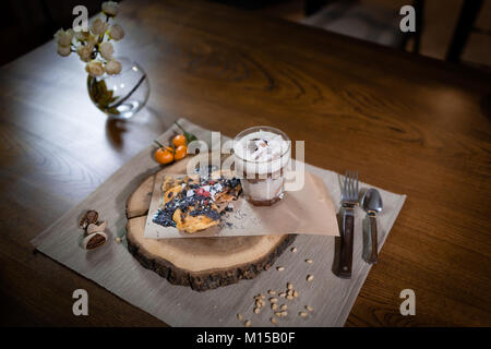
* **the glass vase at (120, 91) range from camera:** 42.5 in
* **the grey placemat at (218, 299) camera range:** 32.2 in
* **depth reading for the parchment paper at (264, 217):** 34.9 in
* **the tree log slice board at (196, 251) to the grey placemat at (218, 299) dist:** 3.2 in
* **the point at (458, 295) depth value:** 32.3 in
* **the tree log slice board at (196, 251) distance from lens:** 33.1 in
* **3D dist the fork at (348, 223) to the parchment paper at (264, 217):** 5.6 in
